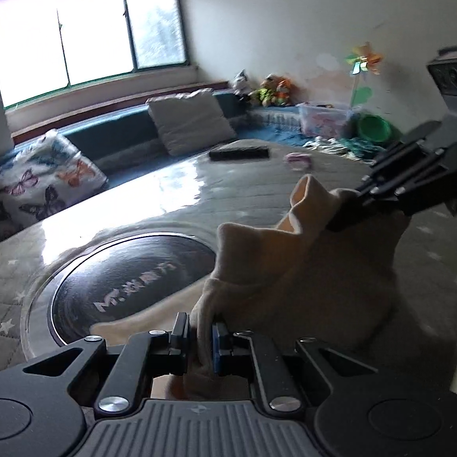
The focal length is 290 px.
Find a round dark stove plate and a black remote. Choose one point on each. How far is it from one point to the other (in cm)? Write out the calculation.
Round dark stove plate: at (129, 274), depth ≈ 36.8 cm
Black remote: at (258, 152), depth ≈ 70.6 cm
Difference across the image ≈ 36.5 cm
Depth difference = 70.6 - 36.8 = 33.8 cm
Distance = √(difference across the image² + depth difference²) = √(36.5² + 33.8²) = 49.7 cm
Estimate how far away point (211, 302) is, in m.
0.152
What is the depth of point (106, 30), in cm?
211.6
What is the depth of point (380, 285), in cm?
24.1
